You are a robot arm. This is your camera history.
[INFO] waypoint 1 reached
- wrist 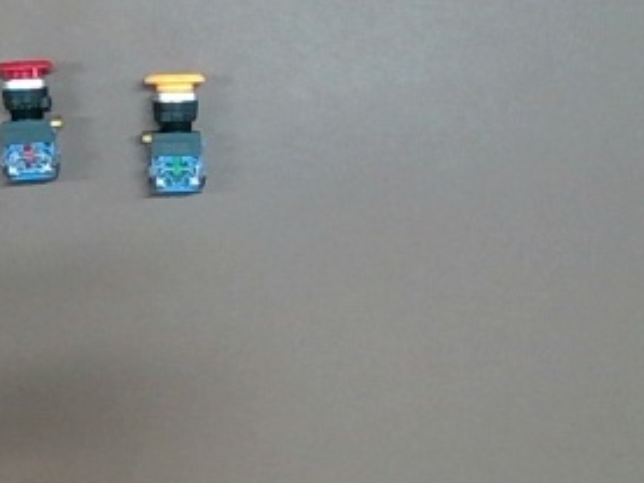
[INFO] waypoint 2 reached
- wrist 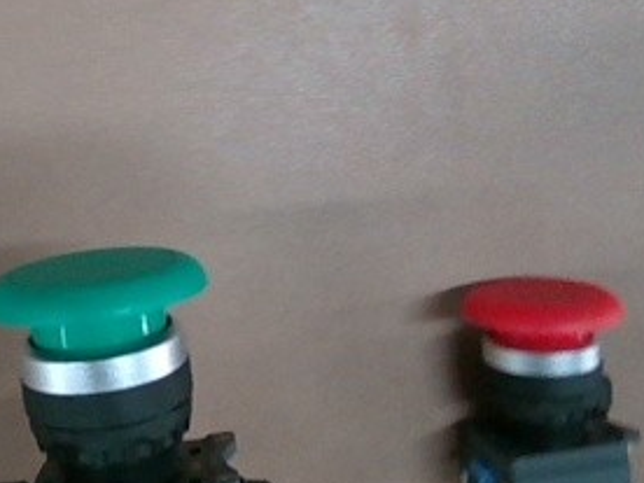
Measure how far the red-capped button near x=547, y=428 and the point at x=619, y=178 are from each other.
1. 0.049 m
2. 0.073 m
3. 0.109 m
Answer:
2
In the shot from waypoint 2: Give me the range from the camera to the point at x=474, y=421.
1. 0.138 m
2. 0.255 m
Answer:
2
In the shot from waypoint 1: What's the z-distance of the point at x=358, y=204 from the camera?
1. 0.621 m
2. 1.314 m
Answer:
1
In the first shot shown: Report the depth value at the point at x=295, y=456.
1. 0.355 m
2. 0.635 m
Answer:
2
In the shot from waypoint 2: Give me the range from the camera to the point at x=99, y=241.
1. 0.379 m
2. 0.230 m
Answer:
2
